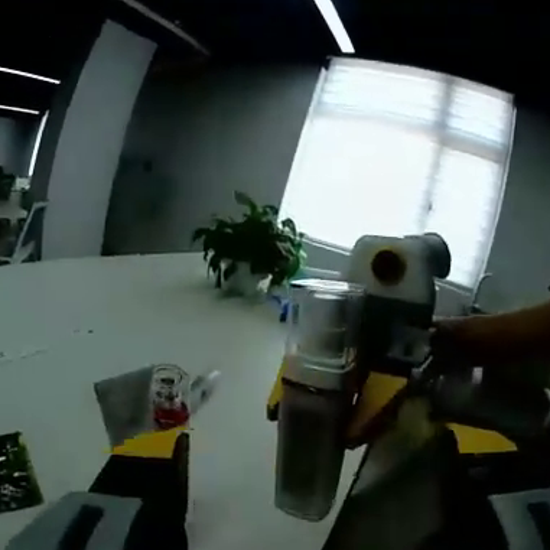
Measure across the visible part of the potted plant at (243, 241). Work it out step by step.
True size ≈ 33.4 cm
Edge pixels: (220, 217), (281, 282)
Size in pixels = √((281 − 220)² + (282 − 217)²) = 89 px
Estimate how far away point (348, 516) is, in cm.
31.6
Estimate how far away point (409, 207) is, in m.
2.378
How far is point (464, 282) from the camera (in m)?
2.311
